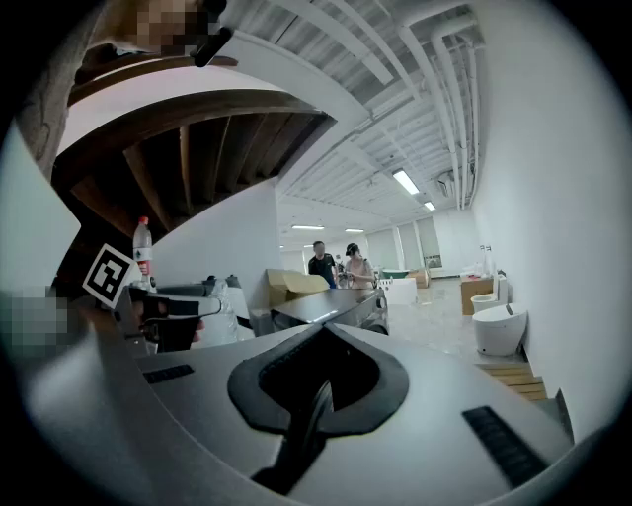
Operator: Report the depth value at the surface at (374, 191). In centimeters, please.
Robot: 322.1 centimeters
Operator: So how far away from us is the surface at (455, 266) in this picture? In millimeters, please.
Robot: 4280 millimeters
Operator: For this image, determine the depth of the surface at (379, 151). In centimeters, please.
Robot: 187.9 centimeters
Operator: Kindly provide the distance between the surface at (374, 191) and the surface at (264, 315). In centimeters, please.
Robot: 329.9 centimeters
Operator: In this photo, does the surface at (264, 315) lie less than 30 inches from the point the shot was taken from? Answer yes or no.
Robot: no
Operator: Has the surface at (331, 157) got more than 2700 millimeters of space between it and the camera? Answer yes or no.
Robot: no
